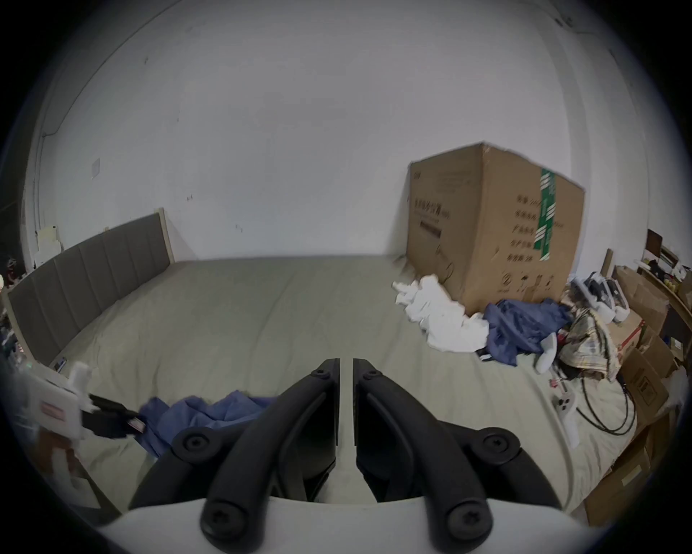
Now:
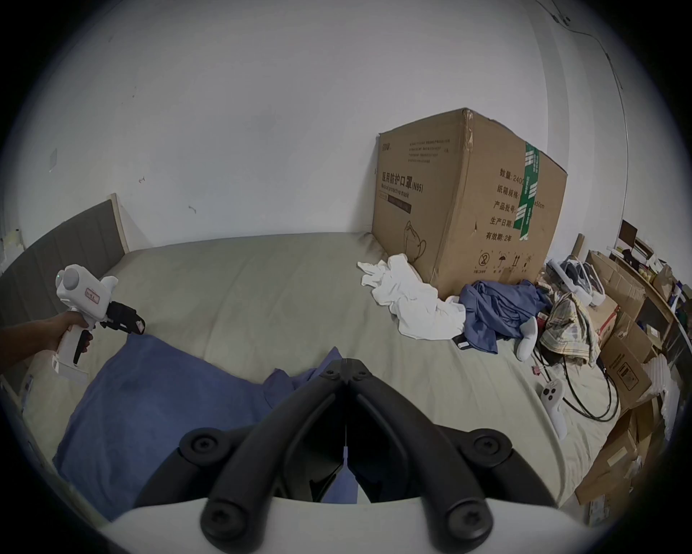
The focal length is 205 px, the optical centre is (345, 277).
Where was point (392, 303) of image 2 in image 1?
[422, 319]
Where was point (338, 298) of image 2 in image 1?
[374, 315]
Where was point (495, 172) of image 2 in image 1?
[513, 198]
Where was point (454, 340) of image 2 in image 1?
[477, 353]
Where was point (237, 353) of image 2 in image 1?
[284, 356]
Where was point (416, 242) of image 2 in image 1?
[445, 264]
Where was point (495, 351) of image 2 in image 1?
[515, 363]
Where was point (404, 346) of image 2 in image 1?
[431, 357]
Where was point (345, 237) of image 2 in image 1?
[381, 260]
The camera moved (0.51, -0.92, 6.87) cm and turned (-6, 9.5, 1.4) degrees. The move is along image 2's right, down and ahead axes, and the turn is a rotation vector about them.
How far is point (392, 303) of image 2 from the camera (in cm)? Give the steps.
Match in image 1: (422, 319)
Lens distortion: small
Corrected for the turn = (422, 319) rotated by (6, -9.5, -1.4) degrees = (385, 294)
Parallax in y = 294 - 303 = -9 px, too small to triangulate
Estimated depth ≈ 49.9 cm
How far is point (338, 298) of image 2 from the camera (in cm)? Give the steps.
Match in image 1: (374, 315)
Lens distortion: small
Corrected for the turn = (374, 315) rotated by (6, -9.5, -1.4) degrees = (340, 293)
Parallax in y = 293 - 298 = -5 px, too small to triangulate
Estimated depth ≈ 52.3 cm
